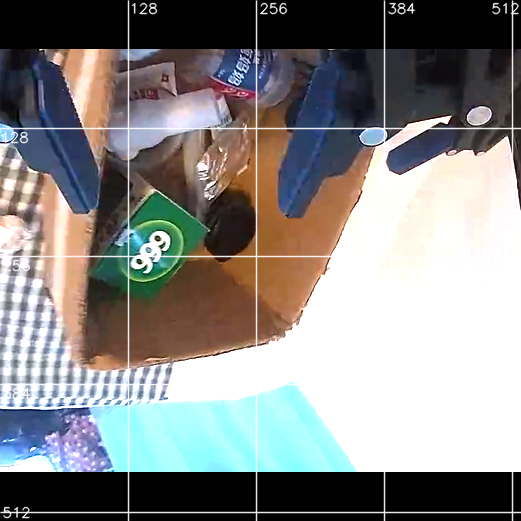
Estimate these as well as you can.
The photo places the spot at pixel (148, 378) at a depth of 490 millimetres.
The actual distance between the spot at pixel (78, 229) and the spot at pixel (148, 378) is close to 344 millimetres.
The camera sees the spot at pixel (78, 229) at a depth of 202 millimetres.
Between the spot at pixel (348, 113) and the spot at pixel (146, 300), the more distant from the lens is the spot at pixel (146, 300).
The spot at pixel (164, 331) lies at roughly 312 millimetres from the camera.
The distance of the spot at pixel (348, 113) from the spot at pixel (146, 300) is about 290 millimetres.
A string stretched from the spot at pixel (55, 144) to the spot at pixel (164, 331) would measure 254 millimetres.
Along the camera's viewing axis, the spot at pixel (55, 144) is 77 millimetres out.
